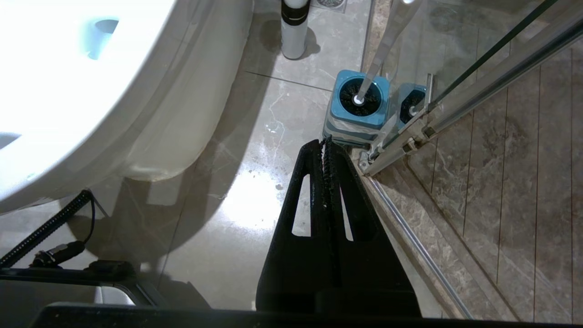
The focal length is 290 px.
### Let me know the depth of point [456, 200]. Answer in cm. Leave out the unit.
60

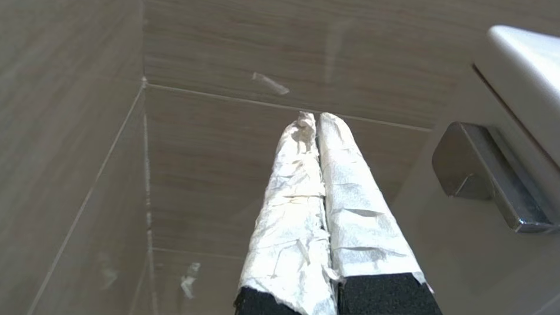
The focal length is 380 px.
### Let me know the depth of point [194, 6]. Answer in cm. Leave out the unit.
34

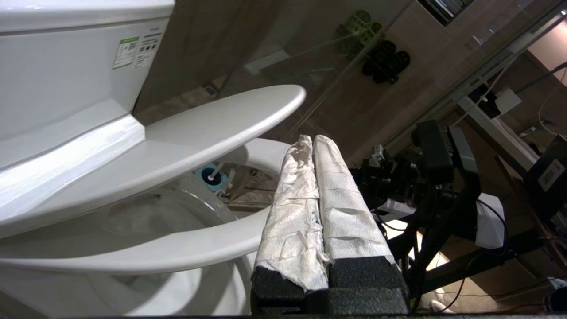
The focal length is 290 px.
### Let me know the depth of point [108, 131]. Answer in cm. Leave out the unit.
64

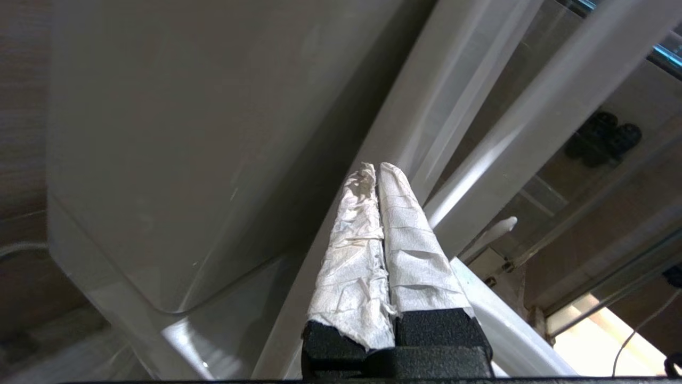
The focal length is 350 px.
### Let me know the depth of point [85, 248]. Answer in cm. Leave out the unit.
26

